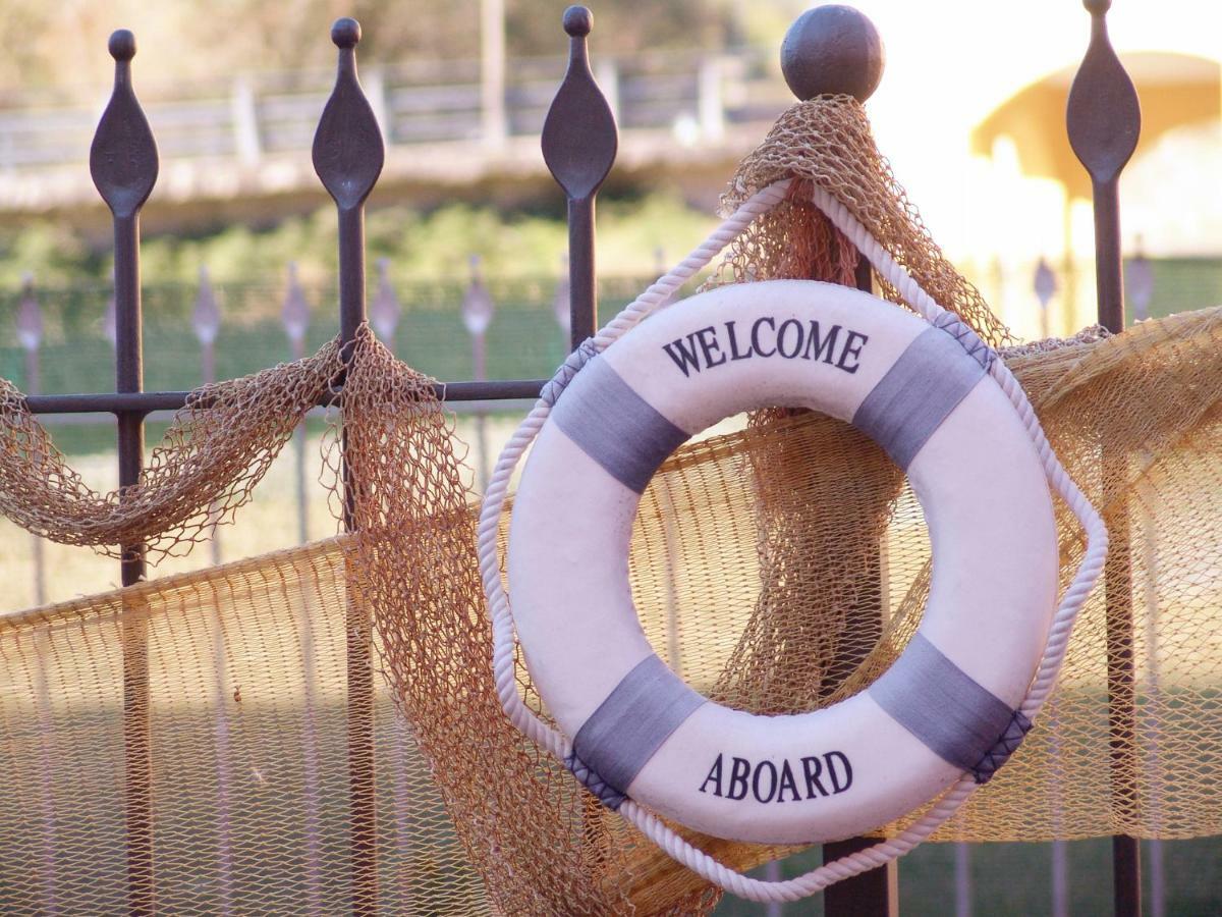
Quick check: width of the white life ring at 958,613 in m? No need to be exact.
roughly 0.4 m

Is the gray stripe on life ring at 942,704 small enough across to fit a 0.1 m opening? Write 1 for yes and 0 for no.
1

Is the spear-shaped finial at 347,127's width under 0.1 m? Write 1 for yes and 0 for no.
1

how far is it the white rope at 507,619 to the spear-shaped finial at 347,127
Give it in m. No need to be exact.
Approximately 0.4 m.

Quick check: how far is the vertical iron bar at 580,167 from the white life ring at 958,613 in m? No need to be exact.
0.4 m

